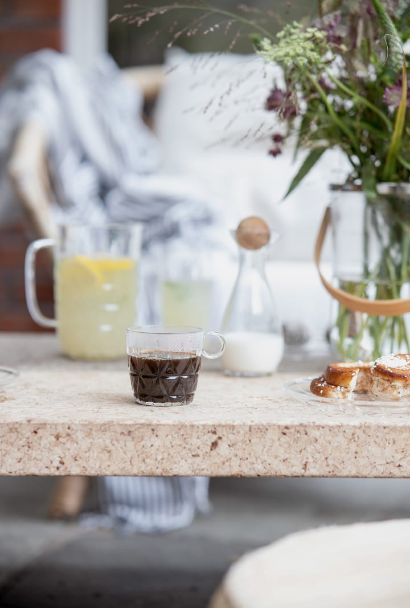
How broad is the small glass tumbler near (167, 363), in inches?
3.9in
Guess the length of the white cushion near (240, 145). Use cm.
51.5cm
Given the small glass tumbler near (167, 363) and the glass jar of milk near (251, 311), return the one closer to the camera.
the small glass tumbler
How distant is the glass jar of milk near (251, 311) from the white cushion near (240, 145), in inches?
48.1in
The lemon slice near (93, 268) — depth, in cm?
146.5cm
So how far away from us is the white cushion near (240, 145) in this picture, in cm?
256.9cm
